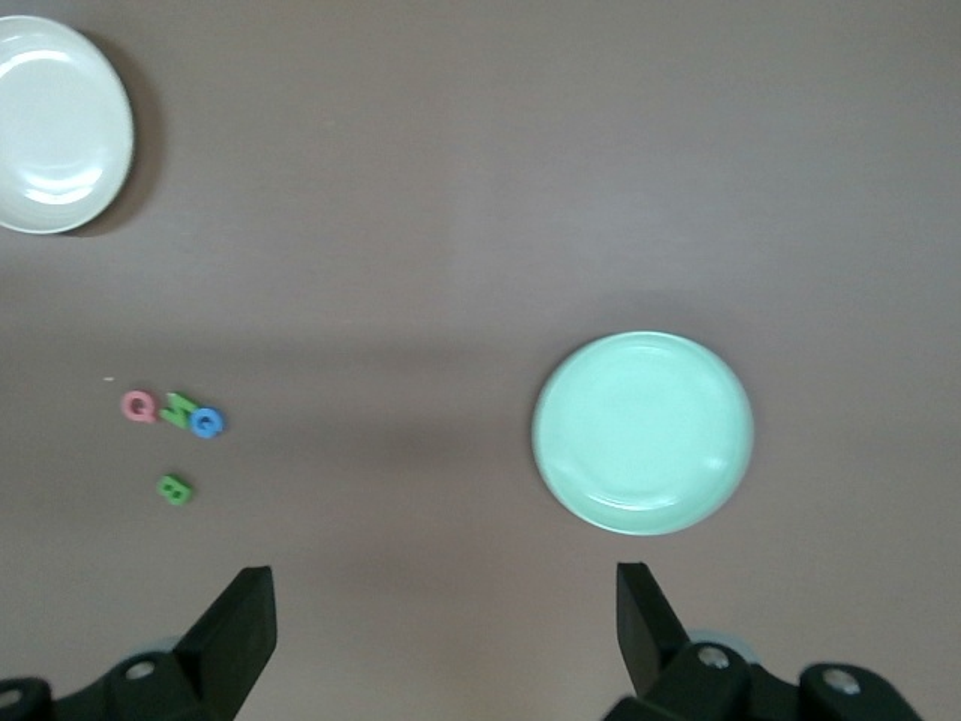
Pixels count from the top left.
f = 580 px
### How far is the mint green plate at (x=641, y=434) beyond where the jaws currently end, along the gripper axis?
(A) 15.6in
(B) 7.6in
(A)

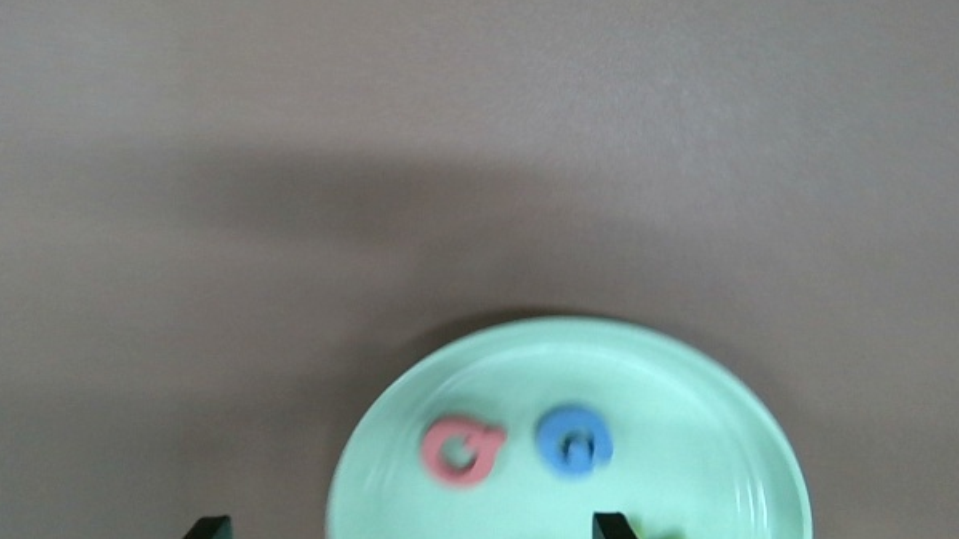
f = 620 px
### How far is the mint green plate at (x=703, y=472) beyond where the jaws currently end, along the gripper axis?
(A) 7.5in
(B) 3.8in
(B)

